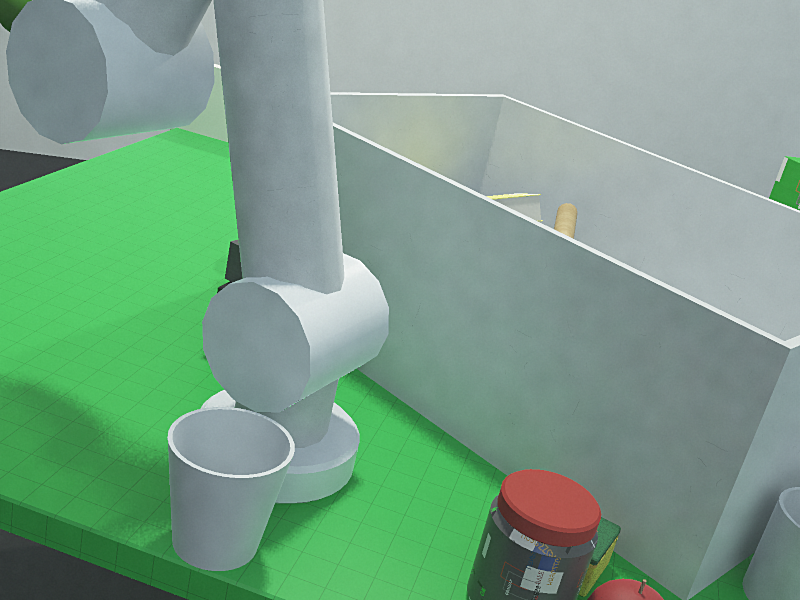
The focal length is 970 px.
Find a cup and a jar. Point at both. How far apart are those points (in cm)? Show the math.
Cup: at (220, 502), depth ≈ 62.4 cm
Jar: at (535, 539), depth ≈ 62.8 cm
Gap across the image ≈ 20.6 cm
Depth gap = 62.8 - 62.4 = 0.4 cm
Straight-line distance = sqrt(gap across the image^2 + depth gap^2) = sqrt(20.6^2 + 0.4^2) = 20.6 cm
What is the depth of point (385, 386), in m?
0.941
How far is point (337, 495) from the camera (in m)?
0.766
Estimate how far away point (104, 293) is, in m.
1.002
